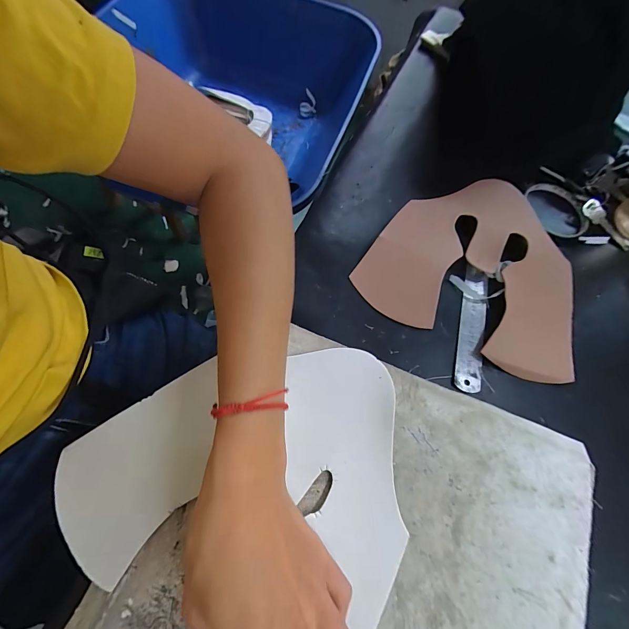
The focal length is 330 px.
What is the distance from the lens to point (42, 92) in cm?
14.3

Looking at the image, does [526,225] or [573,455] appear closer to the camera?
[573,455]

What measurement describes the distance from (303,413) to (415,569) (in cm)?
13.0

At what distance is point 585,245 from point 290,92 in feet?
2.550

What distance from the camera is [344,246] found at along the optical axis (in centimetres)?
34.9

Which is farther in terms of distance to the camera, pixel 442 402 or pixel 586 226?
pixel 586 226

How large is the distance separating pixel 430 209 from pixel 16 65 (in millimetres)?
343

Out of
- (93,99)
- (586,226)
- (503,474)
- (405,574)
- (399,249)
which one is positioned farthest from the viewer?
(586,226)

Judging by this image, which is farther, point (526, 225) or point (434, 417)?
point (526, 225)

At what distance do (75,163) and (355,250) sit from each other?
0.788 feet

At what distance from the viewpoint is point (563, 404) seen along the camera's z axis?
314 millimetres

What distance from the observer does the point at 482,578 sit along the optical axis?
0.756ft

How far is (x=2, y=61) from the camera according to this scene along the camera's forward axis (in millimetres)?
133

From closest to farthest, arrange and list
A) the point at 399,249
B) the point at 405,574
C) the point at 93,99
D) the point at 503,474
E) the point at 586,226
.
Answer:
the point at 93,99, the point at 405,574, the point at 503,474, the point at 399,249, the point at 586,226

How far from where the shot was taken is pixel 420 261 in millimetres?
326

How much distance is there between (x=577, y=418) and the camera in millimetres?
312

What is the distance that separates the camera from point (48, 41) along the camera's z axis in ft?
0.460

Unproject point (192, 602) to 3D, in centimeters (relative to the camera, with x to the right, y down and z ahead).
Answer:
(-5.9, 14.0, 16.1)

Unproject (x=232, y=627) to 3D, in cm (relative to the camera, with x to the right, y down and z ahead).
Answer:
(-3.7, 14.3, 15.1)

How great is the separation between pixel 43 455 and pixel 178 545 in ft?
0.537

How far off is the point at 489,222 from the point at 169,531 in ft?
1.323

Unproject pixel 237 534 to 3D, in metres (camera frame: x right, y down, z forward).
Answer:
(-0.037, 0.106, 0.159)

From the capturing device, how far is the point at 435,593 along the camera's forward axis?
0.736 ft
